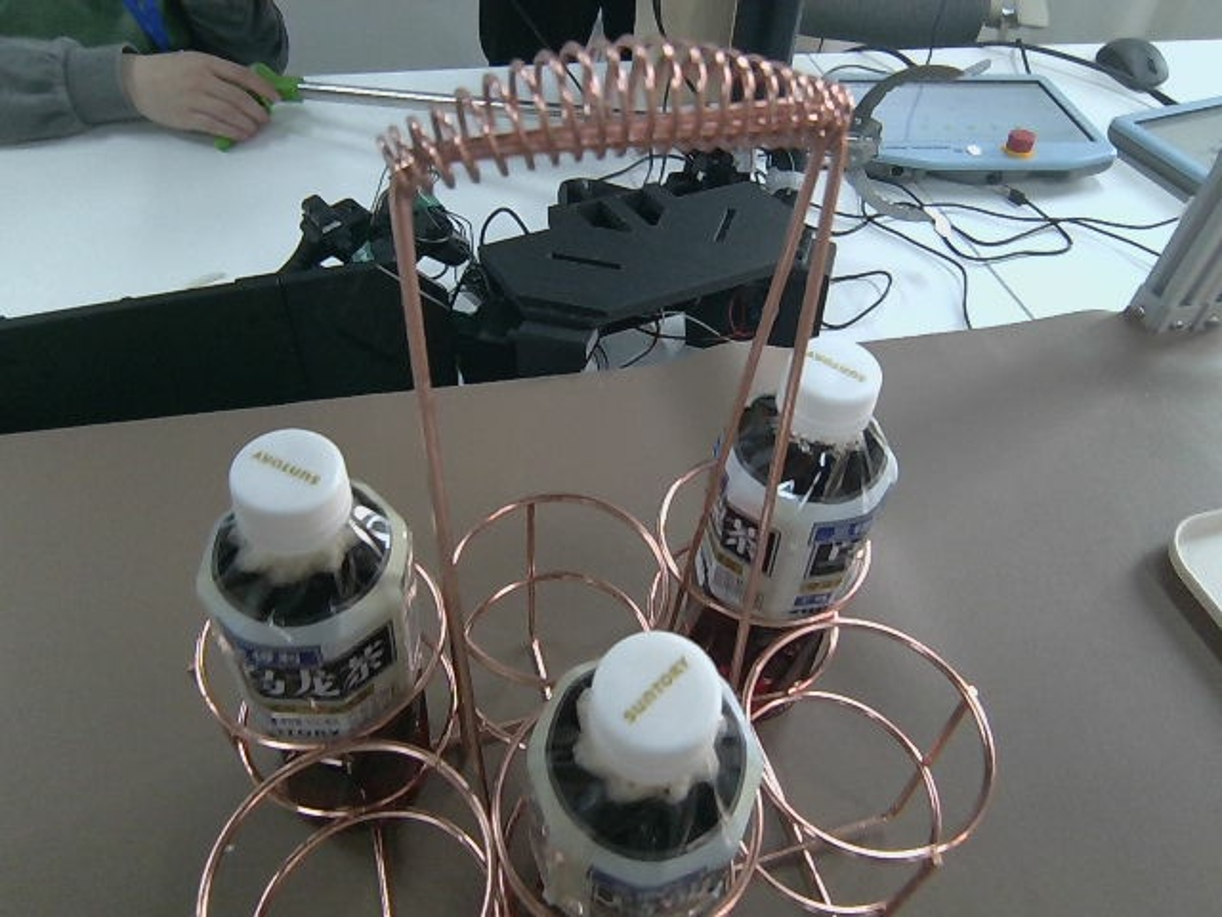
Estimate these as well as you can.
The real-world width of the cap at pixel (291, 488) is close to 30 mm.
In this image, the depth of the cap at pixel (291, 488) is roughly 239 mm.
